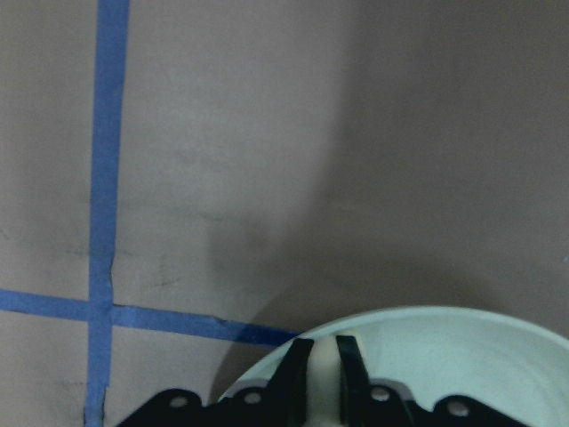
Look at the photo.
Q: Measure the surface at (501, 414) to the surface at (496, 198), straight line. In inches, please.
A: 3.3 inches
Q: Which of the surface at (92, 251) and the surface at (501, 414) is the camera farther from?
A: the surface at (92, 251)
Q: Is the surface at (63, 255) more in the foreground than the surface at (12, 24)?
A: no
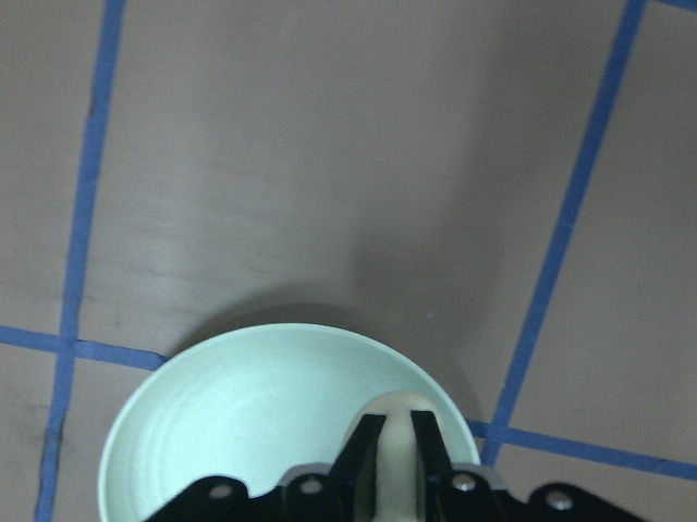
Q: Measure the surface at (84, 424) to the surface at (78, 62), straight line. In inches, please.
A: 7.6 inches
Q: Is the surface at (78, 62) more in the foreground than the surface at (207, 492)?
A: no
